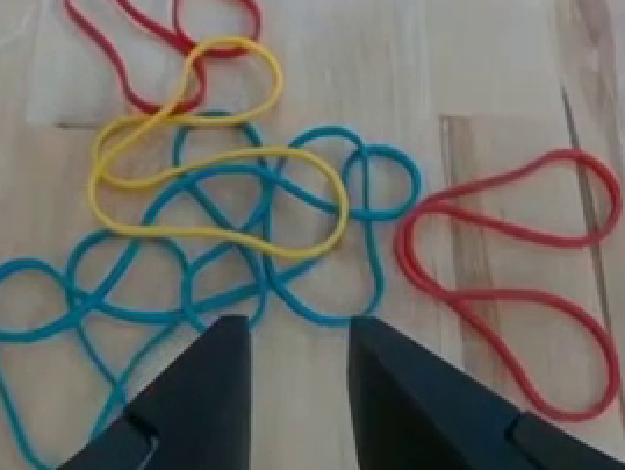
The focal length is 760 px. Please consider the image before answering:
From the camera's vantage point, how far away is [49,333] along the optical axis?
7.82 inches

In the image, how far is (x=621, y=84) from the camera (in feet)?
0.872

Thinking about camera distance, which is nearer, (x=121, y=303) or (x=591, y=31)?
(x=121, y=303)

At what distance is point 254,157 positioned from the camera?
231 mm

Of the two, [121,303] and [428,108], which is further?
[428,108]

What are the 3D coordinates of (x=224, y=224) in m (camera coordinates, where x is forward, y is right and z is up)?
(0.220, -0.026, 0.003)

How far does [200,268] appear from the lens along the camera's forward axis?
21.4 cm

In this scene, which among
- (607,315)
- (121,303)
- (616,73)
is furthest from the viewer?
(616,73)

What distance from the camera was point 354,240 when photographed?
22.6 centimetres

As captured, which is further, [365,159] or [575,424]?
[365,159]

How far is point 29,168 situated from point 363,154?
10.1 cm

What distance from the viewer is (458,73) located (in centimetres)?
25.7

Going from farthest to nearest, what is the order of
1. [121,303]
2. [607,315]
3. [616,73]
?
1. [616,73]
2. [607,315]
3. [121,303]

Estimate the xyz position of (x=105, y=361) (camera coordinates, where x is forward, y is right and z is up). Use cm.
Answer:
(20.0, -5.6, -3.4)

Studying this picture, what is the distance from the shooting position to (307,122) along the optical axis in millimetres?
240

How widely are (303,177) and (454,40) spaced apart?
77 mm

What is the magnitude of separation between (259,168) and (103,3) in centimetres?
8.0

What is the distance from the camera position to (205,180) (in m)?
0.225

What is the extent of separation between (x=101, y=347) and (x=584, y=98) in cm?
17.6

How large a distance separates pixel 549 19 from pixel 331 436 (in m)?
0.166

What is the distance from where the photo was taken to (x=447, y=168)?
0.241 m

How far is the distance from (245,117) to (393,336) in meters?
0.145

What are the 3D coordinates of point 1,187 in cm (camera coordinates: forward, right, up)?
(21.5, -9.1, 1.4)
